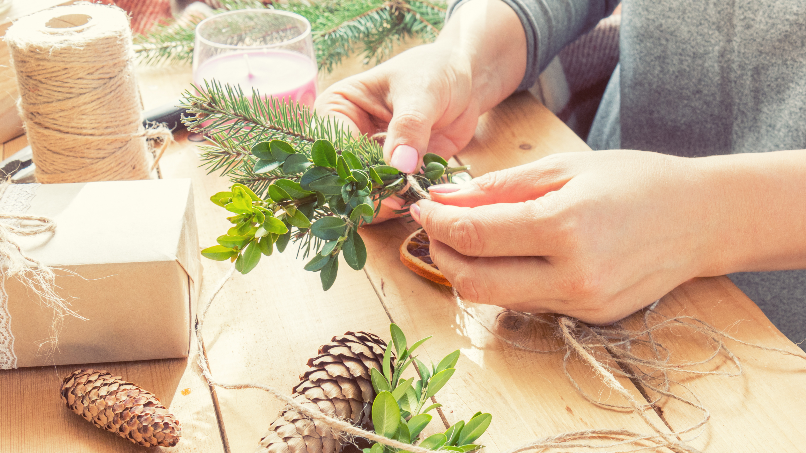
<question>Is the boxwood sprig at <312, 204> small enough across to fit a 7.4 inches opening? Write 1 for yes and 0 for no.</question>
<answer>1</answer>
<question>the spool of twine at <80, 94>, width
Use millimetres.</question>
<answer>About 77 millimetres</answer>
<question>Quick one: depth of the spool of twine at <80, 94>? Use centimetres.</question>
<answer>About 61.4 centimetres</answer>
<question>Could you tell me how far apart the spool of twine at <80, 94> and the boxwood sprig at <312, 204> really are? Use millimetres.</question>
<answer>About 180 millimetres</answer>
